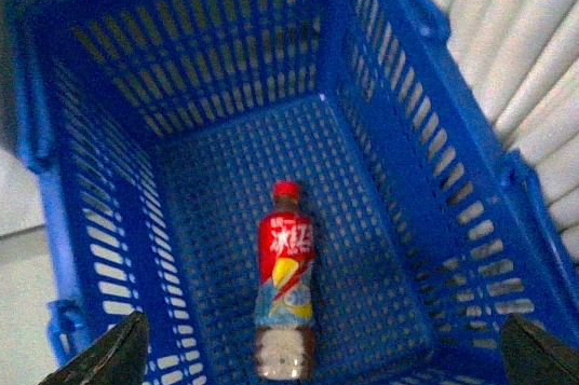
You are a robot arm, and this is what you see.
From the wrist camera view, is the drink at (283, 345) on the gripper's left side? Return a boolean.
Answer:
true
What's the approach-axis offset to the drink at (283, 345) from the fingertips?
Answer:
25.3 centimetres
